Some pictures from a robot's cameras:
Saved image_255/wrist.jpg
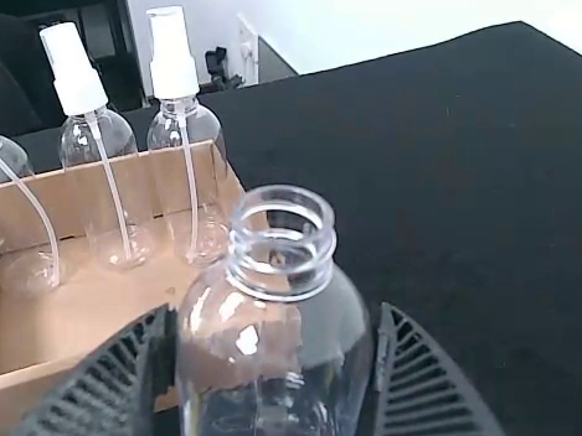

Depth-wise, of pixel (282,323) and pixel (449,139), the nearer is pixel (282,323).
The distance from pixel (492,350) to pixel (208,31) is 130.1 cm.
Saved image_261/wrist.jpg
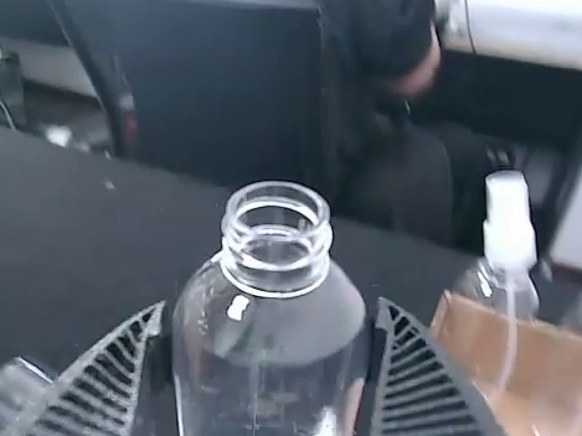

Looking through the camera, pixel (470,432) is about 9.3 cm away.
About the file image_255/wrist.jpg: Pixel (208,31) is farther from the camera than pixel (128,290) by 111.9 cm.
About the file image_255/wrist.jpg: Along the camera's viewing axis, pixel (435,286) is 31.0 cm out.
